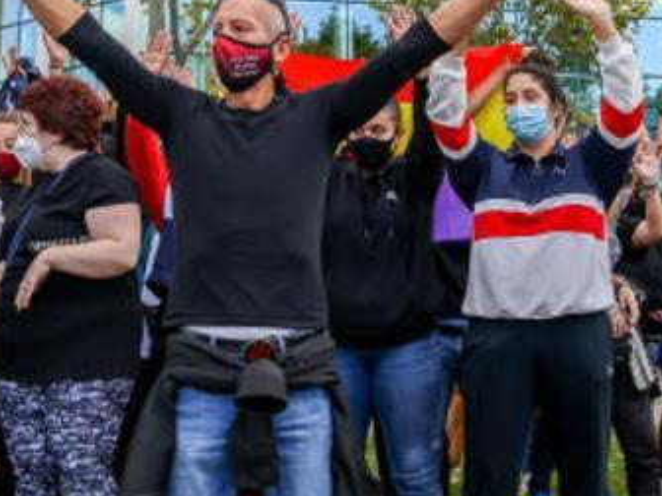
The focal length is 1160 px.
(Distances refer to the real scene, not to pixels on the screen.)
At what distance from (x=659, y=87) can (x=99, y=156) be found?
3268cm

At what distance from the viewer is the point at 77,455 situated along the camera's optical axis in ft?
16.3

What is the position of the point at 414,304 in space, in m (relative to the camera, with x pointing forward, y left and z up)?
(5.22, -0.36, -0.24)

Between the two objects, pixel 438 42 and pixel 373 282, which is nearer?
pixel 438 42

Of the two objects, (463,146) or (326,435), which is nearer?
(326,435)

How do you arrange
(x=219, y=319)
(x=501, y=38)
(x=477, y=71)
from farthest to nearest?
(x=501, y=38) → (x=477, y=71) → (x=219, y=319)

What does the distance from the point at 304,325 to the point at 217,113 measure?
70cm

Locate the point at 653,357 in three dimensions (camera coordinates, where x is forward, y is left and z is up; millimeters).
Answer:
(8112, -2160, -724)

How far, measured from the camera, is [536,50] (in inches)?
225

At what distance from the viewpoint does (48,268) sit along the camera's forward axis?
4.88 metres

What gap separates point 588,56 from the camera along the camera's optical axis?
1155 inches

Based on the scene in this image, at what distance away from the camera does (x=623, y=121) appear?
15.8ft

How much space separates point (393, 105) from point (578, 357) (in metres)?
1.60

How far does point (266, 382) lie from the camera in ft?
10.1

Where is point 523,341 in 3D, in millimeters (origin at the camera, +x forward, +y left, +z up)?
(4932, -789, -381)

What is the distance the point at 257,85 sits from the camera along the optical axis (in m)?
3.51

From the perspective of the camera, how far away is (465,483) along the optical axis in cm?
504

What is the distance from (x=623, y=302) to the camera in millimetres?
6370

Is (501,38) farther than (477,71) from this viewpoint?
Yes

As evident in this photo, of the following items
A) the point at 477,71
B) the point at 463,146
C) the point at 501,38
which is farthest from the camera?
the point at 501,38

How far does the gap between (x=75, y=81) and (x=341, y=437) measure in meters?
2.58

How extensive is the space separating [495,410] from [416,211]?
1.01m

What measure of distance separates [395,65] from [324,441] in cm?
109
